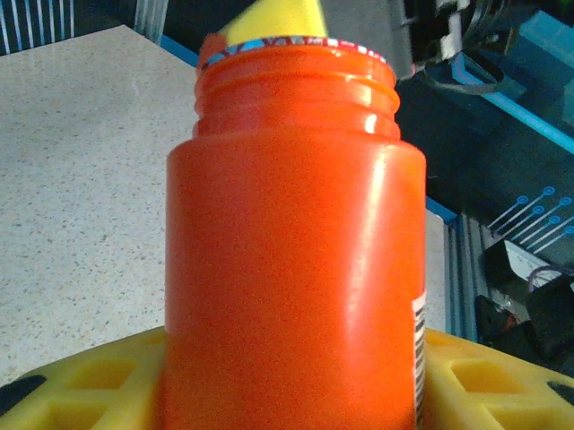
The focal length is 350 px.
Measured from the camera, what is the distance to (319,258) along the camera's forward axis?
0.05m

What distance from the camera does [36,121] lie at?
416 millimetres

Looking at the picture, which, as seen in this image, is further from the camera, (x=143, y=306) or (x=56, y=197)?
(x=56, y=197)

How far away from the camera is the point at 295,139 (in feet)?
0.16

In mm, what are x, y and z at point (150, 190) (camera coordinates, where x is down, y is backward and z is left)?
(-29, -419, 165)

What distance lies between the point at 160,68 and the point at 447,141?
0.53m

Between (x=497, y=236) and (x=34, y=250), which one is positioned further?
(x=497, y=236)

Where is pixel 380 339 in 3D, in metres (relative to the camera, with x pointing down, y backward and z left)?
(0.018, -0.051, -0.014)

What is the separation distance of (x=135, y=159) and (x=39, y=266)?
0.579 feet

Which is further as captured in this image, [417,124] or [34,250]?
[417,124]

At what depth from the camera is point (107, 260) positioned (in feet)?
1.12

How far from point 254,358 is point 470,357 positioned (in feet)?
0.14

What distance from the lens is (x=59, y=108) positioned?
1.457 ft

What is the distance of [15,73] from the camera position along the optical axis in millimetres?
453

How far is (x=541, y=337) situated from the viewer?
1.293 feet

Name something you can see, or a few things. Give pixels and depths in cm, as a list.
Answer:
- orange pill bottle (291,270): 4.9 cm

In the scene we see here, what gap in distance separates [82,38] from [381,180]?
680mm

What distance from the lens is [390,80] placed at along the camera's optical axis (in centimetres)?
6.2
